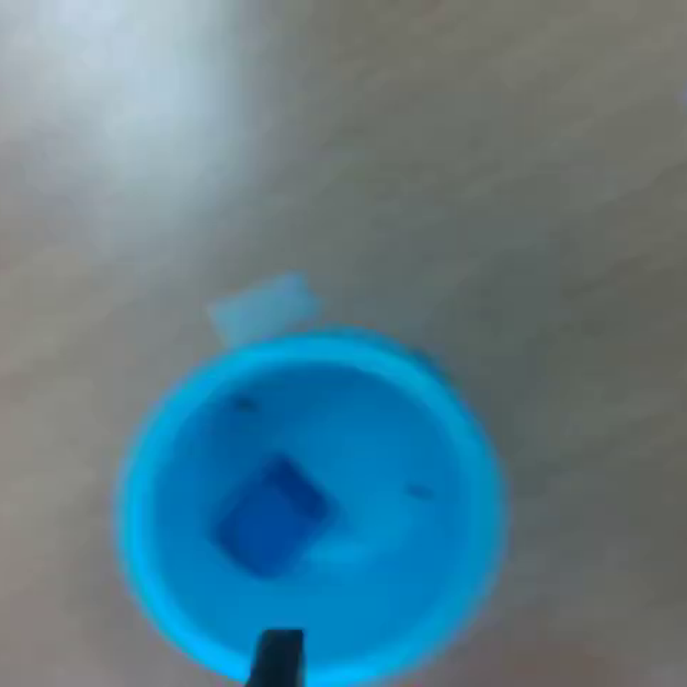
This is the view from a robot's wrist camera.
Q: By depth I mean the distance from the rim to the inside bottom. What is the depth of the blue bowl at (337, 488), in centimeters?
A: 7 cm
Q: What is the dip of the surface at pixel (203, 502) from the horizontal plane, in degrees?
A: 75 deg
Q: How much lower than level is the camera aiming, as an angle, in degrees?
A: 77 deg
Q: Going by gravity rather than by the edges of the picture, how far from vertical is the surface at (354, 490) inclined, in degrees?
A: 83 deg
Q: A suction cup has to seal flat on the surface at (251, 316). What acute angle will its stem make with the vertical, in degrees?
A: 1 deg
